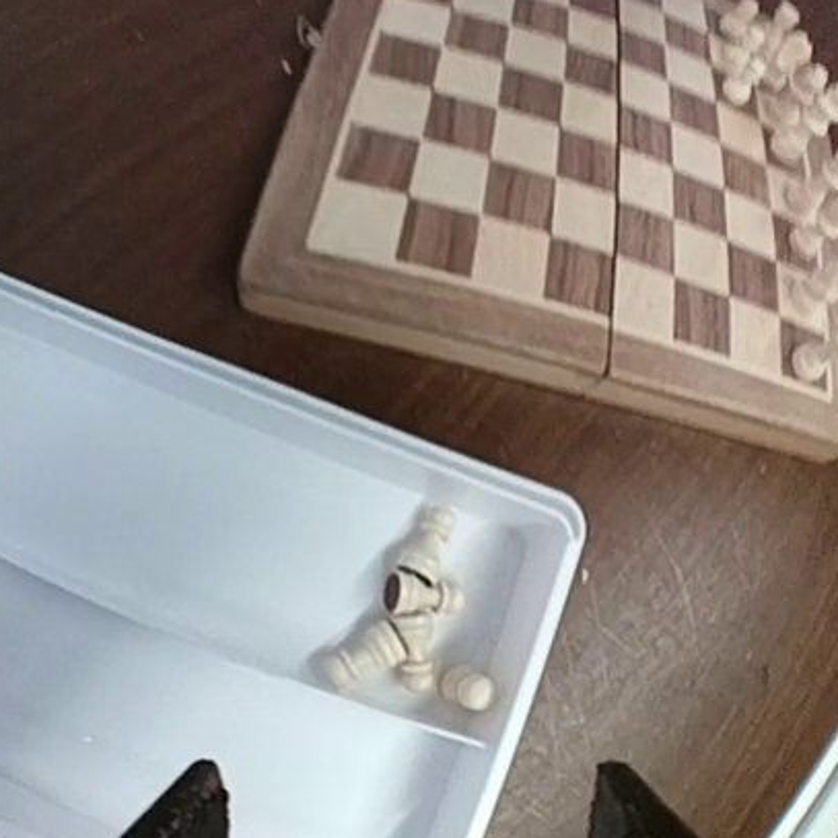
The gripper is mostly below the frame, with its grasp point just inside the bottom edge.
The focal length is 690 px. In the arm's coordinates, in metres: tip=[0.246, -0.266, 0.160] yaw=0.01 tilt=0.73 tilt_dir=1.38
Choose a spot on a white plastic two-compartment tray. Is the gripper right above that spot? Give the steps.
White plastic two-compartment tray: pixel (62, 559)
Going straight down, the gripper lands at: (338, 709)
Error right in the picture ≈ -0.102 m
Error up in the picture ≈ 0.048 m
Picture right, in the arm's axes = (cos(yaw), sin(yaw)) = (cos(0.01), sin(0.01)) = (1.000, 0.010)
Picture up, in the arm's axes = (-sin(yaw), cos(yaw)) = (-0.010, 1.000)
Move = error right × picture right + error up × picture up = -0.102 × (1.000, 0.010) + 0.048 × (-0.010, 1.000) = (-0.102, 0.047) m
Goal = tip + move = (0.246, -0.266) + (-0.102, 0.047) = (0.144, -0.219) m
Length of the move = √((-0.102)² + 0.047²) = 0.112 m
Lined up (within 0.02 m)? 0.112 ≥ 0.02, so no
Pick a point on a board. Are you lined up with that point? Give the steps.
Board: pixel (519, 188)
Going straight down, the gripper lands at: (338, 709)
Error right in the picture ≈ 0.065 m
Error up in the picture ≈ 0.202 m
Picture right, in the arm's axes = (cos(yaw), sin(yaw)) = (cos(0.01), sin(0.01)) = (1.000, 0.010)
Picture up, in the arm's axes = (-sin(yaw), cos(yaw)) = (-0.010, 1.000)
Move = error right × picture right + error up × picture up = 0.065 × (1.000, 0.010) + 0.202 × (-0.010, 1.000) = (0.063, 0.203) m
Goal = tip + move = (0.246, -0.266) + (0.063, 0.203) = (0.309, -0.063) m
Length of the move = √(0.063² + 0.203²) = 0.213 m
Lined up (within 0.02 m)? 0.213 ≥ 0.02, so no
